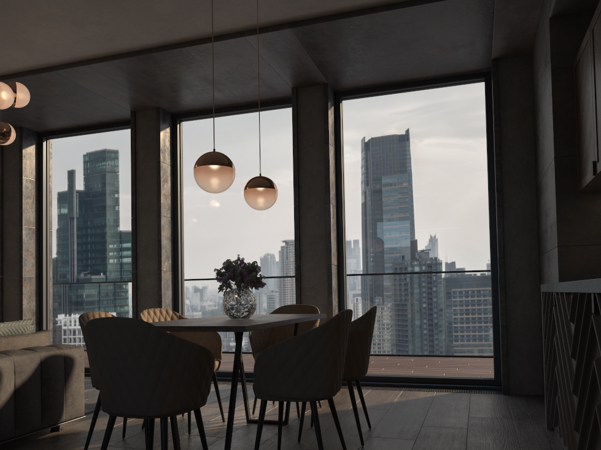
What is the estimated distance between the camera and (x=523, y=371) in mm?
4659

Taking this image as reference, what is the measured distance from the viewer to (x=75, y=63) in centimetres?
505

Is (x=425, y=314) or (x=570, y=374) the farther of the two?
(x=425, y=314)

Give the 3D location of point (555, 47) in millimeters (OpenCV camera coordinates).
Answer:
(1716, -1190, 3777)

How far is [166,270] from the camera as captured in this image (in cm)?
595

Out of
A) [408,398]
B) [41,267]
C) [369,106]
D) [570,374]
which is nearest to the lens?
[570,374]

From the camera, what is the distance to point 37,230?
675 cm

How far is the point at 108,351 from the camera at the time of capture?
235 cm

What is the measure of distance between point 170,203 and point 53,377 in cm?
294

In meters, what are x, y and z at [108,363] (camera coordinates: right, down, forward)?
(-0.85, 0.61, 2.35)

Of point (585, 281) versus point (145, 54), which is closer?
point (585, 281)

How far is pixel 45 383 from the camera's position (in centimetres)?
344

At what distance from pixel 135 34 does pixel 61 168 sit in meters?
2.91

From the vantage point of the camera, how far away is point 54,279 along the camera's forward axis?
6.67 metres

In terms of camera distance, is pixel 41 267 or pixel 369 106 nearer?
pixel 369 106

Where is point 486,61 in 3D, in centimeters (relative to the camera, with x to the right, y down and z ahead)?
(170, -148, 510)

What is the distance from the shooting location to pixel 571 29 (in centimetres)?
376

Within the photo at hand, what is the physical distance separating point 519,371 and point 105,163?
5.11m

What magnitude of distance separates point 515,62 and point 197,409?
4.15m

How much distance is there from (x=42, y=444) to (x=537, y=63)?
462cm

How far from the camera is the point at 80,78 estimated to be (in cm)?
529

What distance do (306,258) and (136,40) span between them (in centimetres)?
245

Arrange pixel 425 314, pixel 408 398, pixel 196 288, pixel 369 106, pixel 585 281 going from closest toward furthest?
pixel 585 281 < pixel 408 398 < pixel 425 314 < pixel 369 106 < pixel 196 288
